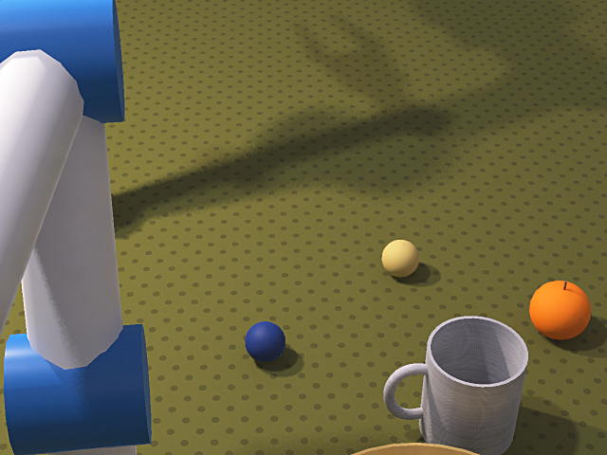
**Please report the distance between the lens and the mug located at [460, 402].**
92.0 cm

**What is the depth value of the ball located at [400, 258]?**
113.6 cm

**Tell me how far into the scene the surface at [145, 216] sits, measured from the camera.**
124.2 cm

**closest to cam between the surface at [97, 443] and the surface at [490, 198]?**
the surface at [97, 443]

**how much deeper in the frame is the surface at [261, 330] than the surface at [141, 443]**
28.3 cm

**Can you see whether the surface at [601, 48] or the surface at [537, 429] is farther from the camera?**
the surface at [601, 48]

